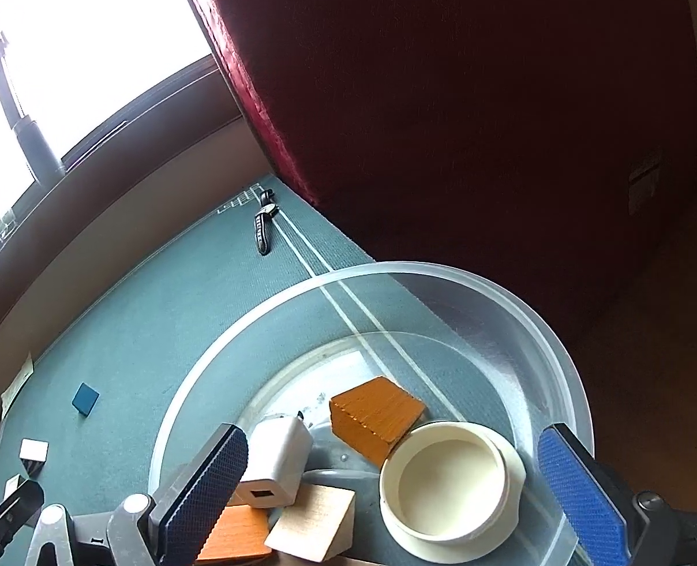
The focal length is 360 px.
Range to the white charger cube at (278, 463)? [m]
0.138 metres
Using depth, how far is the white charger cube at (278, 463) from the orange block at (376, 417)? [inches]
1.9 inches
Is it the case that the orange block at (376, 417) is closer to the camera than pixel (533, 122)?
yes
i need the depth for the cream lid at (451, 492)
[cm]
12.1 centimetres
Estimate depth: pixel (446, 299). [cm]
19.9 centimetres
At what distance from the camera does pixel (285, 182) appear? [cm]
57.3 centimetres
